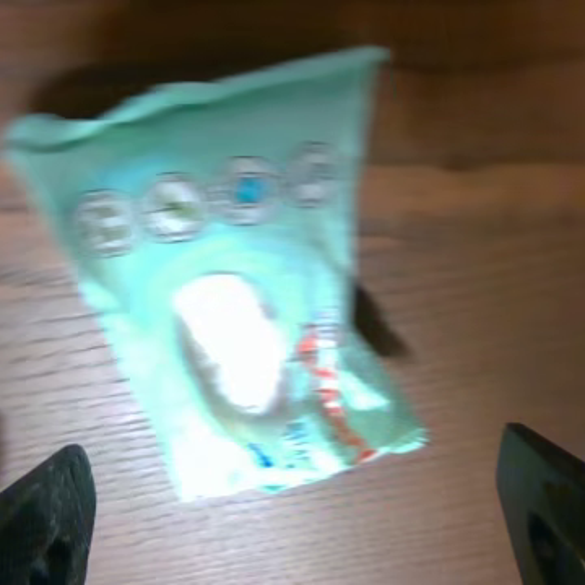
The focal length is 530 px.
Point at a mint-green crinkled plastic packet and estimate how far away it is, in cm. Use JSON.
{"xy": [194, 187], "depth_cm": 11.3}
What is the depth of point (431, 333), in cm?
16.9
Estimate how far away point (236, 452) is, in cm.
13.9
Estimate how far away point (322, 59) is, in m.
0.125
